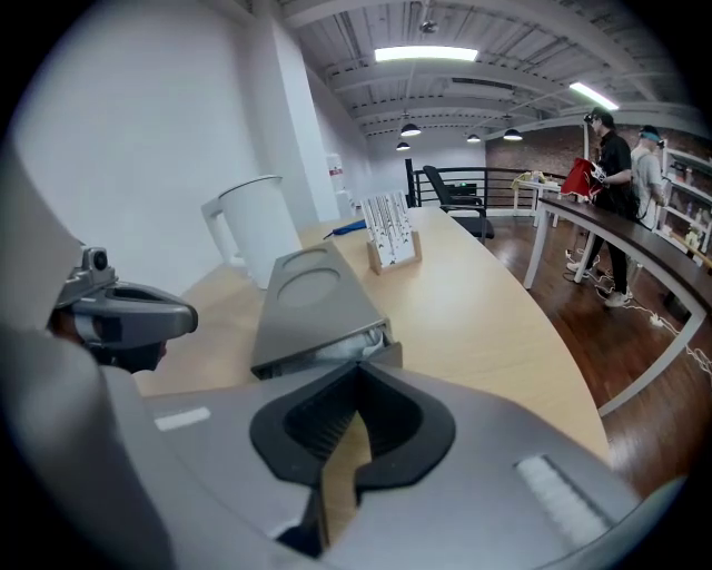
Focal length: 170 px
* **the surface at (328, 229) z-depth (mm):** 692
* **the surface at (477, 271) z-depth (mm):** 257
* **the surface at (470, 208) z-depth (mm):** 1099
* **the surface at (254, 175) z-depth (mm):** 865
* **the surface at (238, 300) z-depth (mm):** 339
